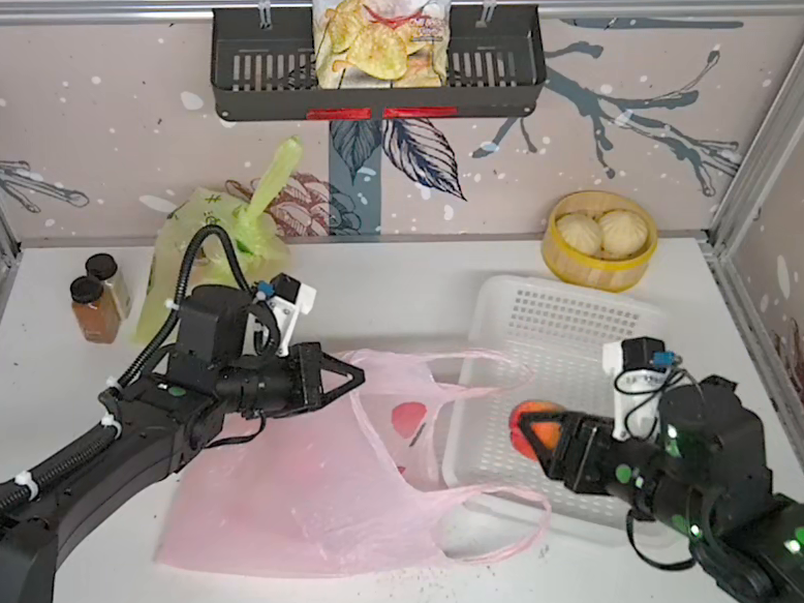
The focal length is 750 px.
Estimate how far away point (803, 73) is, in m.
1.026
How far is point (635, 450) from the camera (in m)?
0.645
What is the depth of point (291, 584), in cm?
86.5
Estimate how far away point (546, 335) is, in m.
1.064
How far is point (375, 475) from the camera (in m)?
0.811
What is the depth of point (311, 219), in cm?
125.8
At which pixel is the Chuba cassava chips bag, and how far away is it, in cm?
(381, 12), 86.8 cm
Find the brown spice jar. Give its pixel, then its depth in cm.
(96, 313), 105.8 cm
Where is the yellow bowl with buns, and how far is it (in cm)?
(594, 240), 115.4 cm
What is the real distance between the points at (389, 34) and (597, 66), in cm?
36.8
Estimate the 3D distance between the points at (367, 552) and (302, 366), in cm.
22.5
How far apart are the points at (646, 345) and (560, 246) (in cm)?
51.4
